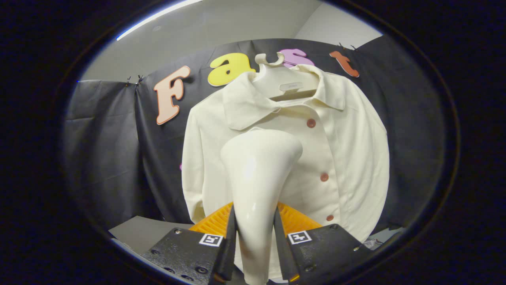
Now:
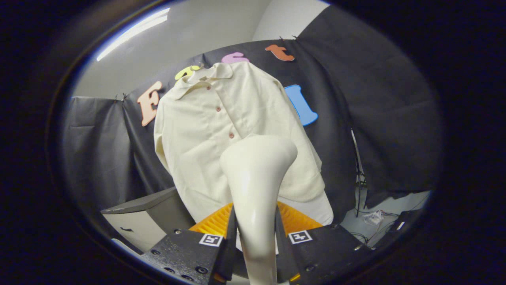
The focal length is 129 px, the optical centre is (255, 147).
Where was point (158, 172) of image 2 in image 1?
[172, 184]
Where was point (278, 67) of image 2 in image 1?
hidden
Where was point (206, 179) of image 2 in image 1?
hidden
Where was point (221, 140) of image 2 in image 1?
hidden
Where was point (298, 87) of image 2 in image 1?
hidden
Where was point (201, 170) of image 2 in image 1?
hidden
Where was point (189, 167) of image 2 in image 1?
hidden
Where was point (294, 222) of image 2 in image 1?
on the gripper
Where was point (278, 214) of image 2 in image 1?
on the gripper
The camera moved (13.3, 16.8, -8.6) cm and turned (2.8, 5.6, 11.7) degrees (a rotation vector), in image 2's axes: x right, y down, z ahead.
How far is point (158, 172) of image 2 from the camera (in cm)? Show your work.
Match in image 1: (172, 184)
Lens distortion: too large to triangulate
Depth by eye: about 58.6 cm
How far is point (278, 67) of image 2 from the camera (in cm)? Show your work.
Match in image 1: hidden, so can't triangulate
Depth by eye: about 75.3 cm
